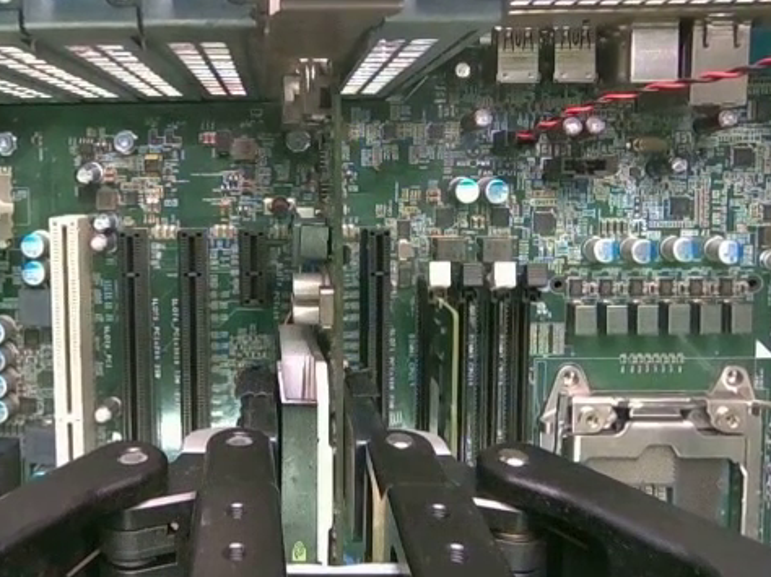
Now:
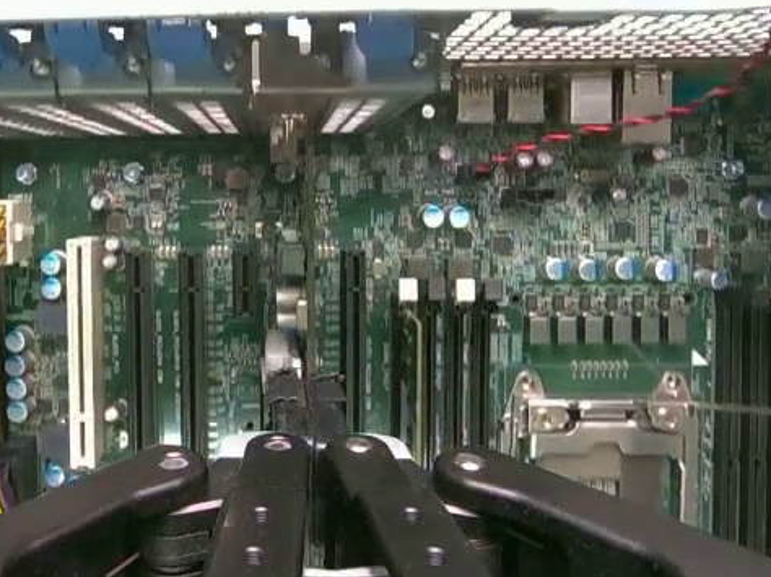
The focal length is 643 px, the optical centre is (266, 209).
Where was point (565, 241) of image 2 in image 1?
[614, 219]
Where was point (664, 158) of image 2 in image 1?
[730, 124]
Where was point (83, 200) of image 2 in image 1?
[69, 173]
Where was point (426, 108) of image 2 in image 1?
[461, 66]
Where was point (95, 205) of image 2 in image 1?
[82, 179]
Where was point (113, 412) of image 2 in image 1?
[104, 411]
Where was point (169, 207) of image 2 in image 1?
[167, 181]
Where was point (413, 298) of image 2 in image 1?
[446, 283]
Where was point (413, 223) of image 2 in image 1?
[444, 198]
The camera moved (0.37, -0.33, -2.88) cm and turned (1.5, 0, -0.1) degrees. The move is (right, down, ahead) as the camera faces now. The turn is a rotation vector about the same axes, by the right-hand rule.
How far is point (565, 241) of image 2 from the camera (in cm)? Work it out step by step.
Match in image 1: (614, 219)
Lens distortion: small
With the camera's turn undone = (614, 219) rotated by (-1.5, 0, 0.1) degrees = (614, 236)
Shift in x = 614 - 565 = 49 px
Pixels from centre = 614 - 266 = 348 px
Depth = (focal length * move right - pixels from centre * move ahead) / shift = (643 * 0.37 - 348 * (-2.88)) / 49 = (237.91 - (-1002.24)) / 49 = 1240.15 / 49 = 25.3 cm
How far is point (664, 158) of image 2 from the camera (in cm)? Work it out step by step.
Match in image 1: (730, 124)
Lens distortion: small
With the camera's turn undone = (730, 124) rotated by (-1.5, 0, 0.1) degrees = (729, 142)
Shift in x = 729 - 664 = 65 px
Pixels from centre = 729 - 266 = 463 px
Depth = (focal length * move right - pixels from centre * move ahead) / shift = (643 * 0.37 - 463 * (-2.88)) / 65 = (237.91 - (-1333.44)) / 65 = 1571.35 / 65 = 24.2 cm
